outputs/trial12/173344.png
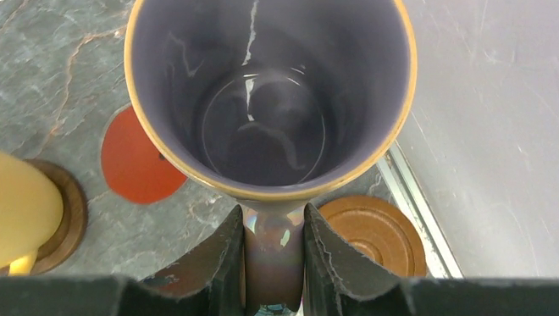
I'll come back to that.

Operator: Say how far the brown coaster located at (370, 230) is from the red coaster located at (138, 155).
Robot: Roughly 0.197 m.
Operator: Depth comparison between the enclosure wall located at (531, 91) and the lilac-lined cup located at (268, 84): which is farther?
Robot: The enclosure wall.
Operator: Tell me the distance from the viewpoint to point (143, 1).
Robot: Roughly 0.106 m.
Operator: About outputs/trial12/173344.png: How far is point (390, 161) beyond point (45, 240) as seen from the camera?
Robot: Roughly 0.076 m.
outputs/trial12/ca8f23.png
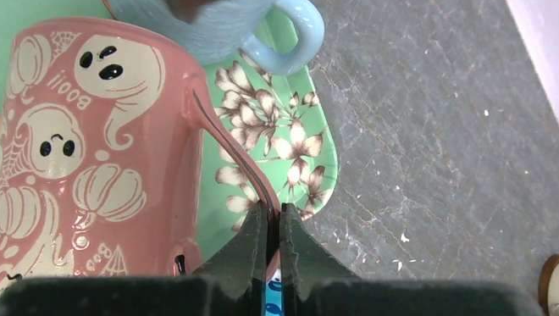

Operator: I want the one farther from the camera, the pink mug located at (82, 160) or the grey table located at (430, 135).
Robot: The grey table.
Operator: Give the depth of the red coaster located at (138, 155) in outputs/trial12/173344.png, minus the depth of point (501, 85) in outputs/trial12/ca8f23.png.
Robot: -0.155 m.
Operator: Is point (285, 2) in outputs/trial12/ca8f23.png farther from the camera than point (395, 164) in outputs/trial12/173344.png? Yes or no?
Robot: No.
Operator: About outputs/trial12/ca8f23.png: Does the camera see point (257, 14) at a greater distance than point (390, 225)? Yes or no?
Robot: No.
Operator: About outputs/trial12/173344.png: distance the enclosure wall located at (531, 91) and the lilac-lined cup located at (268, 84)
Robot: Roughly 0.147 m.
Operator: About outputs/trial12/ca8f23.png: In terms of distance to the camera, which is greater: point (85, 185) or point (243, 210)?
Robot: Point (243, 210).
